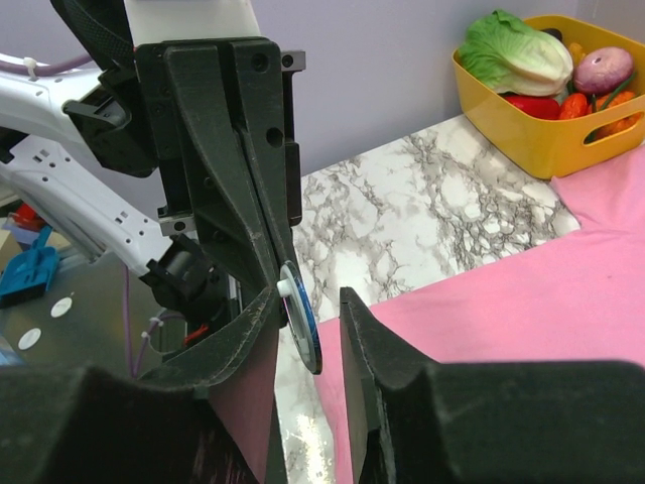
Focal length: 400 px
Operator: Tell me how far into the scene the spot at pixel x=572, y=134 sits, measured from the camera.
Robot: The spot at pixel x=572, y=134 sits about 517 millimeters away.
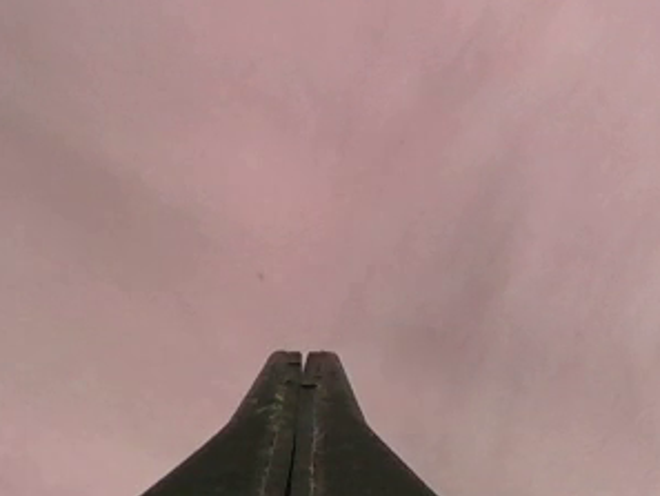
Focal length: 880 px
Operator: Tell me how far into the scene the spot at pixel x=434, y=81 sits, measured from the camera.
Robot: The spot at pixel x=434, y=81 sits about 196 millimeters away.
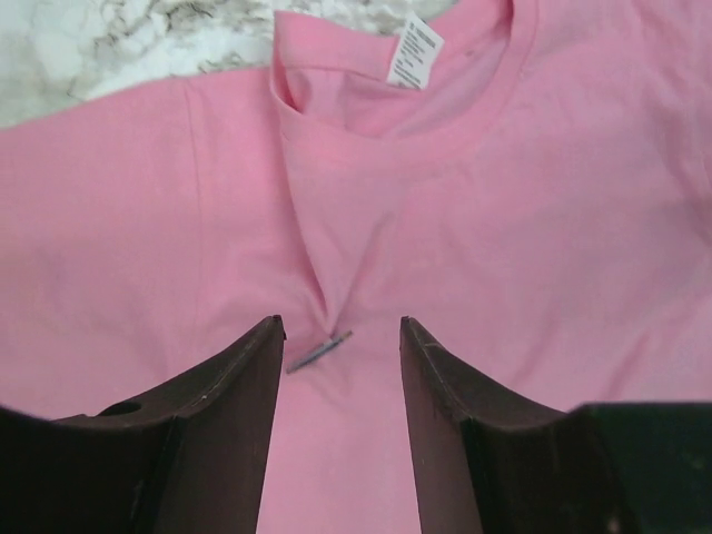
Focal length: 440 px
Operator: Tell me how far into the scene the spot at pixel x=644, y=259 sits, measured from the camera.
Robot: The spot at pixel x=644, y=259 sits about 304 millimeters away.
